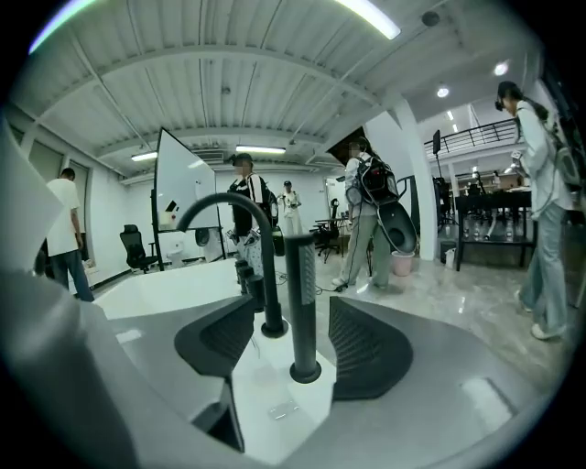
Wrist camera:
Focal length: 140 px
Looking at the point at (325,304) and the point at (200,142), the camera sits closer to the point at (325,304).
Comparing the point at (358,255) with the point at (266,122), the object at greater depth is the point at (266,122).
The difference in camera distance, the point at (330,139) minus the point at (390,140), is 0.81 m.
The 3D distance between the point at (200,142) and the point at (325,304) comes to 3.83 m.
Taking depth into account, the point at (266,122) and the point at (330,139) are 1.53 m apart.
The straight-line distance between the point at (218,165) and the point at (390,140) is 4.03 m.
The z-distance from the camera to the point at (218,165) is 3.22 m.
